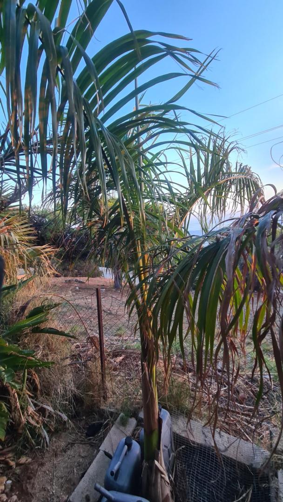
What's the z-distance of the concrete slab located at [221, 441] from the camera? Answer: 6.3 ft
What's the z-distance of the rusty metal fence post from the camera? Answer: 8.1 ft
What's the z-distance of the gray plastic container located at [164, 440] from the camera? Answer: 5.7 ft
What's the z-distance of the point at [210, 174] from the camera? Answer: 6.5 ft
